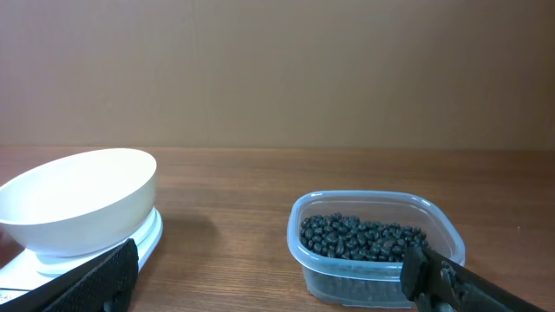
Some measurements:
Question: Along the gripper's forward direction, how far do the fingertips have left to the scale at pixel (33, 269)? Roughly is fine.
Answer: 16 cm

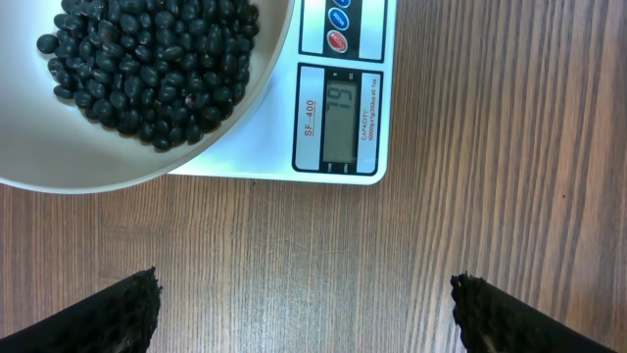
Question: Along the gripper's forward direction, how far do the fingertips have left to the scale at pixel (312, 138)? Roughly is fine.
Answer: 12 cm

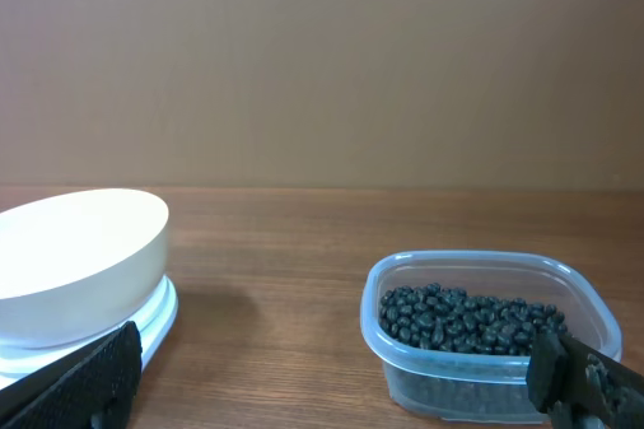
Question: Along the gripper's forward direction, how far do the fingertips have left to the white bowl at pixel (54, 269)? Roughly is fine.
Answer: 24 cm

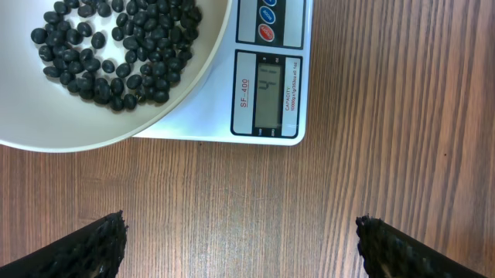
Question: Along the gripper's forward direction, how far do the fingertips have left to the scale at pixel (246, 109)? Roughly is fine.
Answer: 12 cm

